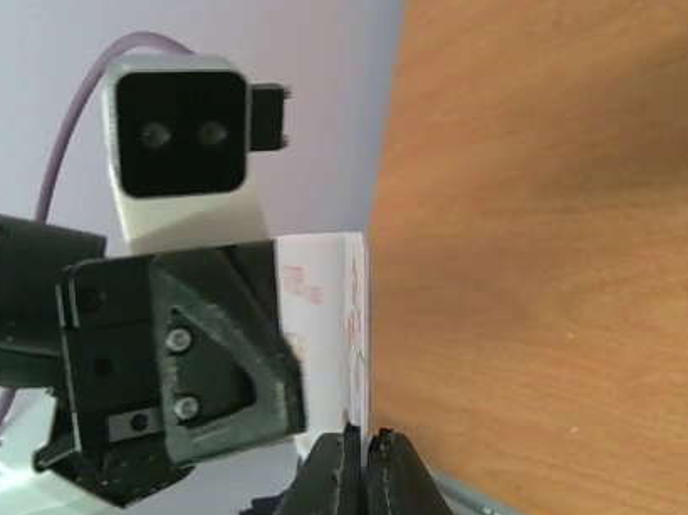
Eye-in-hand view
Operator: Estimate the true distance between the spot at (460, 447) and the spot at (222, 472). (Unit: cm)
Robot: 37.0 cm.
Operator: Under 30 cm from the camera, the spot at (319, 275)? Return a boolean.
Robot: True
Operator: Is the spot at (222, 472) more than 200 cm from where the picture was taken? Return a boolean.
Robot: False
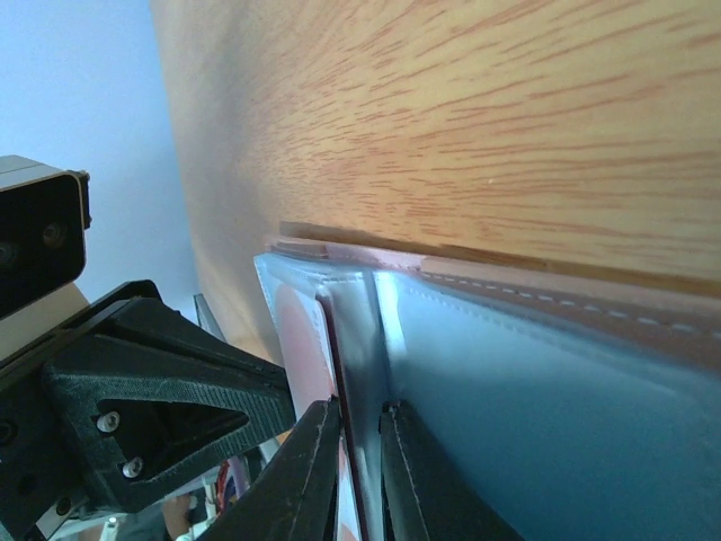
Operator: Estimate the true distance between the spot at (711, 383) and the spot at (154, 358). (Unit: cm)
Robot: 14.9 cm.
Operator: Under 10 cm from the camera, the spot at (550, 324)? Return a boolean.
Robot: True
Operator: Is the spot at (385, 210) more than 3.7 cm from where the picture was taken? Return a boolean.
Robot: True
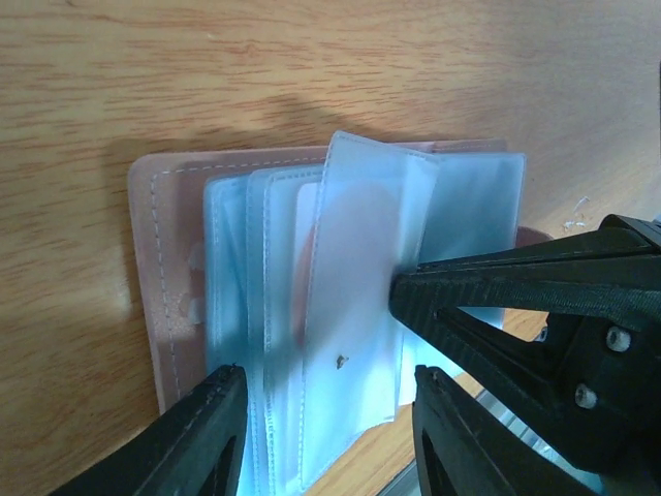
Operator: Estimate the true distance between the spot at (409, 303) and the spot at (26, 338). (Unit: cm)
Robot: 9.9 cm.
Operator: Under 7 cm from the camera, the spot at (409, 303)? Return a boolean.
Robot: False
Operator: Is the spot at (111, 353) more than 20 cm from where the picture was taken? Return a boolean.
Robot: False
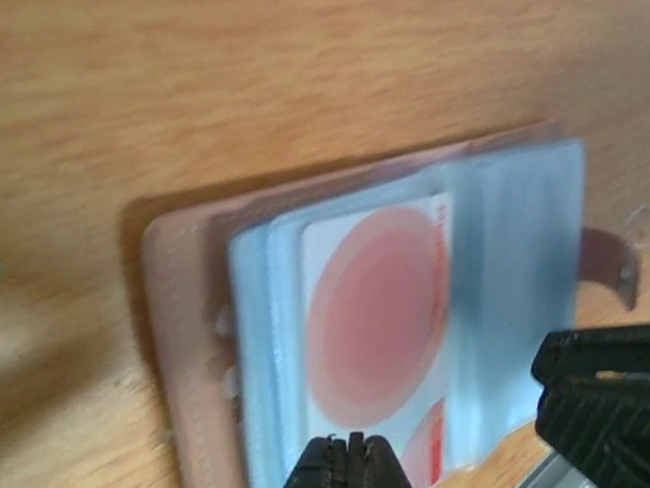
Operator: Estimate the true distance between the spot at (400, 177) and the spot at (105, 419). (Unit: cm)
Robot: 8.4 cm.
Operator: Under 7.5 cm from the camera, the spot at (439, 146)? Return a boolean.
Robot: False
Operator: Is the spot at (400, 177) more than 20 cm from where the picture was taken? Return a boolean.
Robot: False
